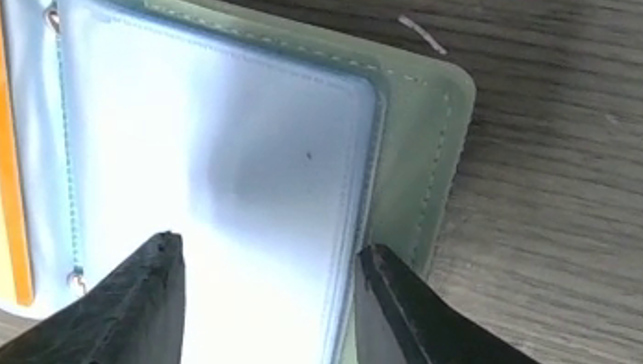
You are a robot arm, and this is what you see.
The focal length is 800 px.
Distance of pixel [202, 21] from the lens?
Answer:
14.2 cm, roughly.
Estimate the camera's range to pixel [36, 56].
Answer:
15.4 cm, roughly.
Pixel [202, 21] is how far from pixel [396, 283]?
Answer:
Roughly 5.9 cm.
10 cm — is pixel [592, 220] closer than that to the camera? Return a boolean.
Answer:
False
